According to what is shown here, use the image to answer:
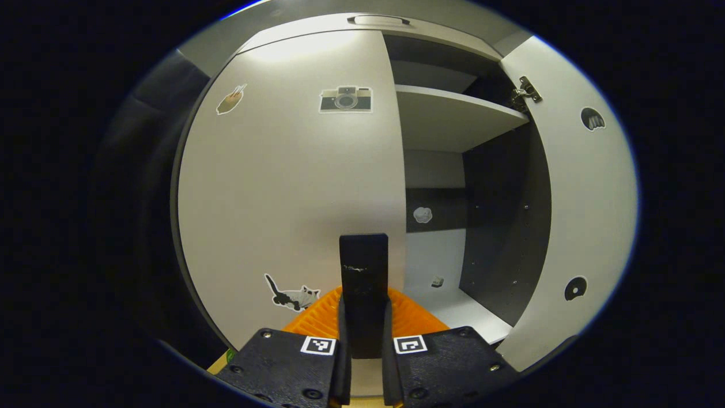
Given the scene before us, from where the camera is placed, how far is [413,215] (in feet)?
1.45

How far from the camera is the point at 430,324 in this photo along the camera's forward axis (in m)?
0.08

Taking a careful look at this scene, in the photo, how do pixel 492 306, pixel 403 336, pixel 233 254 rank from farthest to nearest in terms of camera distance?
pixel 492 306 > pixel 233 254 > pixel 403 336

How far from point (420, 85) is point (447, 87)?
0.07m

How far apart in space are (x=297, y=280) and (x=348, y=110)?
0.577 feet

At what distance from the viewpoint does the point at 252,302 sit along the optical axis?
0.14 meters

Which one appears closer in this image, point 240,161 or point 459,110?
point 240,161

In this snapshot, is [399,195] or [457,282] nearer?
[399,195]

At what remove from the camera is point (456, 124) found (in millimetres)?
262

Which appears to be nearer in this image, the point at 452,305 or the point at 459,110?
the point at 459,110

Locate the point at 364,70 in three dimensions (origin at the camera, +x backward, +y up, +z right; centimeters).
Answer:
(-14.7, 16.1, 0.2)

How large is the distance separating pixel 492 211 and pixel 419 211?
181mm

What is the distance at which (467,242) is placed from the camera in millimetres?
433

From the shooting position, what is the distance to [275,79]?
0.14 meters

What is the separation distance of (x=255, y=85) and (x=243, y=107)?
3.7cm

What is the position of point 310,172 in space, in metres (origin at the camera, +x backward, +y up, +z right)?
(-0.142, 0.029, -0.041)

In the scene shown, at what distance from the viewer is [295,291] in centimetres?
14.0

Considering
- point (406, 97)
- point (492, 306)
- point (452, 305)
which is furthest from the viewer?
point (452, 305)

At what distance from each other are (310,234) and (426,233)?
0.37m

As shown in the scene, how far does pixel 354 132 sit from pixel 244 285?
7.66 inches

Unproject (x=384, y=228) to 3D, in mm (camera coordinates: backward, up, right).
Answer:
(-142, -22, 17)

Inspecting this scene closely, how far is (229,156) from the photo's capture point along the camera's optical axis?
13.9 centimetres

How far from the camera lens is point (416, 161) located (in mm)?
437
